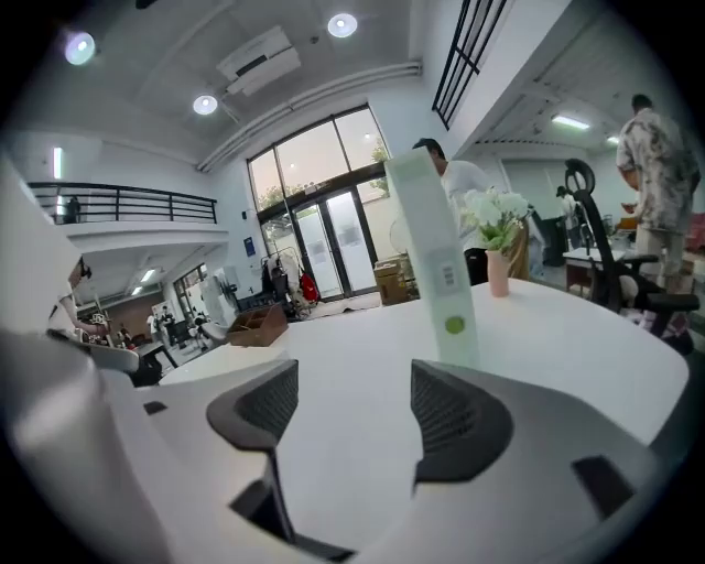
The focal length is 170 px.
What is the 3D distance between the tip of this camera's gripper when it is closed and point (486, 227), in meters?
0.42

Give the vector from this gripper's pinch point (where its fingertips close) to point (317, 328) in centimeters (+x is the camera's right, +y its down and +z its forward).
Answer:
(-11.5, 13.3, 46.4)

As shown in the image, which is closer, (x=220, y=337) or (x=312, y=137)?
(x=220, y=337)

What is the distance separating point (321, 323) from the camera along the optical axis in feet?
2.00

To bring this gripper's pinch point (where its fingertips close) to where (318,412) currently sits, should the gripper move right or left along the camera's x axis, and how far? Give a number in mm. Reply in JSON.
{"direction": "left", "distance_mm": 44}

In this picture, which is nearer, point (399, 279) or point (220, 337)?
point (220, 337)

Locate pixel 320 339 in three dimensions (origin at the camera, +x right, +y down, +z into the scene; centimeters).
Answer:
(-9.7, 19.2, 48.0)

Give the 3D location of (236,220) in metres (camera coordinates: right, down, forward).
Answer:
(-2.946, -1.427, 3.610)

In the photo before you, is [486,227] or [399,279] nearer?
[486,227]

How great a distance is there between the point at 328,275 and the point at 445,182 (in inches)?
120.67

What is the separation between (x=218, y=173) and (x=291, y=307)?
176.42 inches

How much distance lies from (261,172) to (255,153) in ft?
2.17

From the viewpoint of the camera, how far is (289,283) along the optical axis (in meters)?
3.20

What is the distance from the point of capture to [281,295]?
2681 mm

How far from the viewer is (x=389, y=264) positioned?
9.224 feet

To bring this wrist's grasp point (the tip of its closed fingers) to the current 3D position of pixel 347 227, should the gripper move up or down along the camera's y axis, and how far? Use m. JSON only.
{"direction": "up", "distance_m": 1.117}

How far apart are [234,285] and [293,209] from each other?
2148 millimetres

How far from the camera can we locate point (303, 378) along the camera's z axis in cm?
31.2

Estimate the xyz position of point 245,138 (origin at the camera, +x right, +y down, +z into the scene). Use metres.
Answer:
(-2.635, -3.426, 2.940)

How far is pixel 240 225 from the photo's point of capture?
11.833 feet

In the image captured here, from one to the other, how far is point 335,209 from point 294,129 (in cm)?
245.9

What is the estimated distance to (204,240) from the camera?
3.08 meters

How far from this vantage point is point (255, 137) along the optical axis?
3081 mm

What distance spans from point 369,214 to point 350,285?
1.60 metres

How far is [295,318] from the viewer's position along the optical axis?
309.9cm

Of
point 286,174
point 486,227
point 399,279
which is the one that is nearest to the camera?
point 486,227

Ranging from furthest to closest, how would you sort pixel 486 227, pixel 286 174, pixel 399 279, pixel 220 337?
1. pixel 286 174
2. pixel 399 279
3. pixel 220 337
4. pixel 486 227
